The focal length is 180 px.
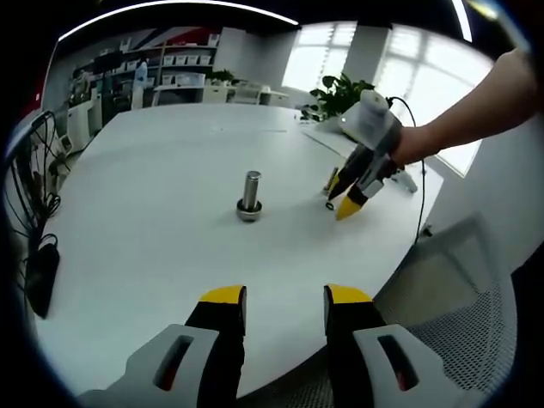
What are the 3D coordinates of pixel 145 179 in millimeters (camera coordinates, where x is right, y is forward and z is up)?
(-237, 278, 47)

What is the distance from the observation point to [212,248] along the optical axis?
0.206 meters

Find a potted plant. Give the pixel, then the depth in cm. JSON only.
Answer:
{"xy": [340, 91], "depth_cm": 79.6}

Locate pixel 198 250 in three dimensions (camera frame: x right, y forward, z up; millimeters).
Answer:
(-87, 200, -55)

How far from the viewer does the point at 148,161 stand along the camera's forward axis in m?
0.327

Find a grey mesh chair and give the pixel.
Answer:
(453, 297)

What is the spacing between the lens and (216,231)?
0.228 metres

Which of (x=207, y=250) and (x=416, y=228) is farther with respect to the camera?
(x=416, y=228)

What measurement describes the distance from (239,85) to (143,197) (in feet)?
9.749

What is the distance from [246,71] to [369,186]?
5.177 metres

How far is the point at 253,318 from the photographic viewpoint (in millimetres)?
151

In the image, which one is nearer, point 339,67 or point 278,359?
point 278,359

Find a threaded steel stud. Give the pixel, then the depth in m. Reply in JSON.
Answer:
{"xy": [250, 194], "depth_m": 0.234}

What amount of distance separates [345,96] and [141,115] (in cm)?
103.2

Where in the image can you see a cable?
(423, 185)

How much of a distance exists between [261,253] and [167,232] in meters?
0.127

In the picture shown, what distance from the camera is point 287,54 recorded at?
3.156m

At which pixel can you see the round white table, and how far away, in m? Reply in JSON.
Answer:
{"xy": [151, 212], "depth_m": 0.225}

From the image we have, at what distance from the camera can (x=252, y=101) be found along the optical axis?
8.796 ft

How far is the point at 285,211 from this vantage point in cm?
28.9

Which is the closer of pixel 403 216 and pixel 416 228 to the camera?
pixel 416 228

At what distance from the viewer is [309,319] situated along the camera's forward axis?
159 mm

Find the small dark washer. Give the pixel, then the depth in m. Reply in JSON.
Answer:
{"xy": [330, 204], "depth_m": 0.329}
